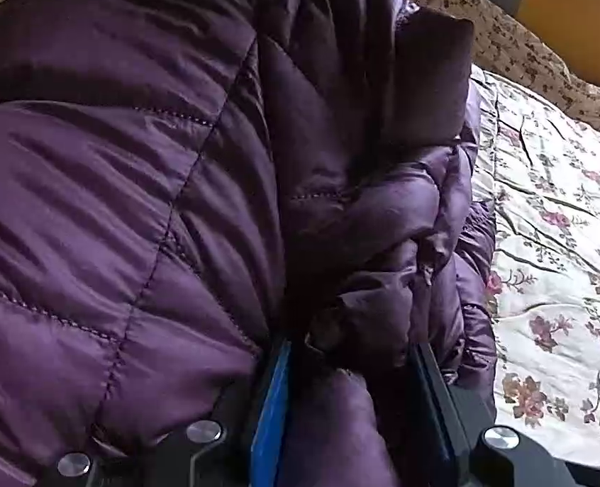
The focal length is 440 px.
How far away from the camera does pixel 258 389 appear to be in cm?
9.2

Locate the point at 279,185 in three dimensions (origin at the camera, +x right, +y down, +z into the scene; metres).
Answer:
(-0.006, -0.016, 0.122)

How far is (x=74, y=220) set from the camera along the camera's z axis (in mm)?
95

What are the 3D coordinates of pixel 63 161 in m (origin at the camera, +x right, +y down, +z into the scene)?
(-0.061, -0.021, 0.099)

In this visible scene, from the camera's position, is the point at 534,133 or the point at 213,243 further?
the point at 534,133

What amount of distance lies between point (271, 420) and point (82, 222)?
63 millimetres

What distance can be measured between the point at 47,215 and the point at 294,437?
0.079 metres

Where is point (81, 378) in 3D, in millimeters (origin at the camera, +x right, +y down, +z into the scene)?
(-50, 30, 86)

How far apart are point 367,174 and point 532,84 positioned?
35.19 inches

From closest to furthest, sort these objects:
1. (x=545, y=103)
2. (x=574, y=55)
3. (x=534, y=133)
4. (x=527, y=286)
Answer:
(x=527, y=286) → (x=534, y=133) → (x=545, y=103) → (x=574, y=55)

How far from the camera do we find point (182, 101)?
11.4 cm

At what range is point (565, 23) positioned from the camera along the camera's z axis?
765 millimetres

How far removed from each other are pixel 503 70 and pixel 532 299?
82.0 cm

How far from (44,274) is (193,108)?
59mm

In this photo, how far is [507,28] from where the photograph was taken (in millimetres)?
789

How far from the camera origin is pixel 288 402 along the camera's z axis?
10.4 cm

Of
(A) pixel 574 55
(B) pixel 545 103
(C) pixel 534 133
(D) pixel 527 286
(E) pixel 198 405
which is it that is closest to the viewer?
(E) pixel 198 405

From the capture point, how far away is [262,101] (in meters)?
0.123

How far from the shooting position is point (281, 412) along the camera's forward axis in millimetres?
98

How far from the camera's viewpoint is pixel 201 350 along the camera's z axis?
10.0 cm

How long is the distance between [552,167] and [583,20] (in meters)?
0.742

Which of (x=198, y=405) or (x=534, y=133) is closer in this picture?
(x=198, y=405)

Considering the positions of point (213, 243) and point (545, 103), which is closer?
point (213, 243)
